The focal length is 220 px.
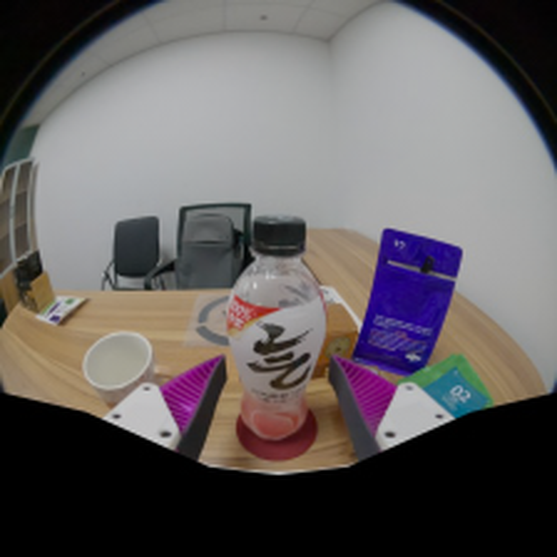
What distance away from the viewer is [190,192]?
1.35 m

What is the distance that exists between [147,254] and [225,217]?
0.60 metres

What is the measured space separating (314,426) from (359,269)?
54.4 centimetres

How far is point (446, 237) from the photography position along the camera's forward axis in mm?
592

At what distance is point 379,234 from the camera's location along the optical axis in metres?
1.03

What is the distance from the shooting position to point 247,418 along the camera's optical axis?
0.545 ft

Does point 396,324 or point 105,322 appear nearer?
point 396,324

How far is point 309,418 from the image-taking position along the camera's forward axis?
0.21 meters

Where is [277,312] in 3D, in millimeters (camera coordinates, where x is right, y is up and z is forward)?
(-1, -18, 115)

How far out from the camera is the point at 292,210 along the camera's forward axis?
151.3 cm

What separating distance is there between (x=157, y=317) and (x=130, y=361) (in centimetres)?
19.1

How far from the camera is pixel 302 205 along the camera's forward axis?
151.0 cm

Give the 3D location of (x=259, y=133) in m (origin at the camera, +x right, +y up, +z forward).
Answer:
(-0.133, 1.006, 1.265)

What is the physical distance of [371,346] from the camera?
0.28 metres

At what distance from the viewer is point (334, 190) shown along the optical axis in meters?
1.49

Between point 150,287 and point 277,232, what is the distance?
97.7cm

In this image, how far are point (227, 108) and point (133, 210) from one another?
3.354 feet

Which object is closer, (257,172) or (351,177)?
(351,177)

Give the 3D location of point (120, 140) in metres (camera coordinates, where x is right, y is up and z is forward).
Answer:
(-1.235, 1.070, 1.054)

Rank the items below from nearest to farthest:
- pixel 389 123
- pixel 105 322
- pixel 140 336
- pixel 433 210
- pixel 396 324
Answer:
pixel 140 336
pixel 396 324
pixel 105 322
pixel 433 210
pixel 389 123

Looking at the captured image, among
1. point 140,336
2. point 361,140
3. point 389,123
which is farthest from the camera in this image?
point 361,140

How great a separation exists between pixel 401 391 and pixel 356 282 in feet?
1.67

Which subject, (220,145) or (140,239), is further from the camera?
(220,145)
